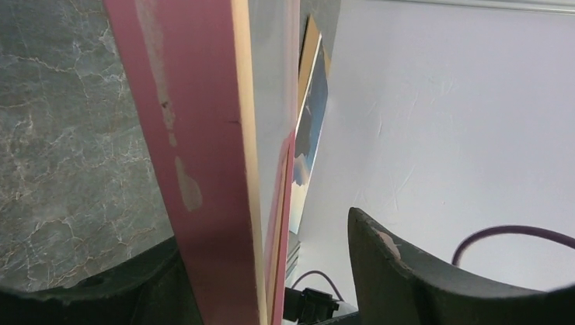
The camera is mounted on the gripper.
Looking through the camera, the point at (21, 247) is about 15.6cm away.
Measured from the camera, the point at (5, 300) is 3.7cm away.
Subtracting the depth of the point at (180, 87) from that of the point at (489, 156) gives 80.6cm.
A straight line from the point at (537, 284) to the point at (180, 87) would be 107.8cm long.
Checking the point at (67, 60) against the point at (537, 284), the one with less depth is the point at (67, 60).
Seen from the camera, the point at (568, 151) lies at a depth of 82.2cm.
